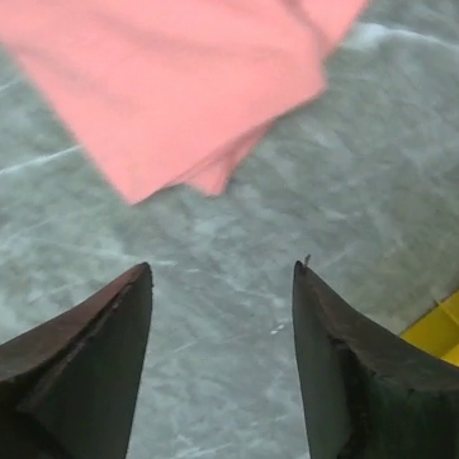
Question: Does the ray from the fingers go within 1 centimetre of the pink cloth at (170, 32)? Write 1 for yes and 0 for no.
Answer: 0

Question: By how much should the gripper move forward to bring its tips level with the pink cloth at (170, 32)? [centimeters] Reply in plain English.
Answer: It's 12.3 centimetres.

